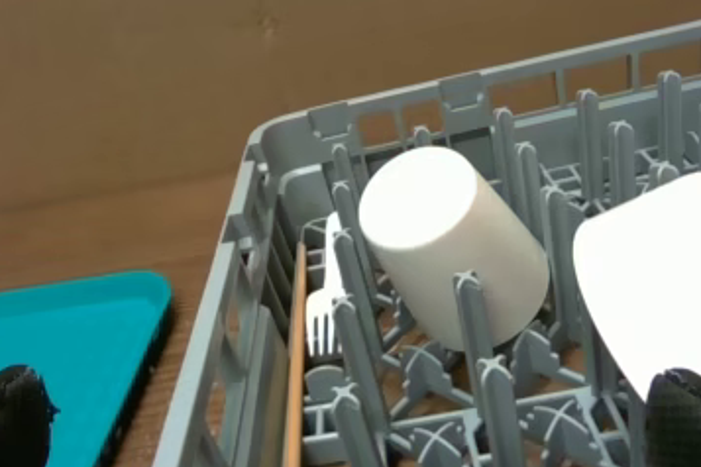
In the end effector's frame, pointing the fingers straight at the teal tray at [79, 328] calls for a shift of 19.5 cm to the left and 22.6 cm down.
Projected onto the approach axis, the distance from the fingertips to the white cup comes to 16.8 cm.
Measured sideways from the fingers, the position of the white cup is 4.0 cm to the right.
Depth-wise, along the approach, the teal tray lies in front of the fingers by 29.7 cm.
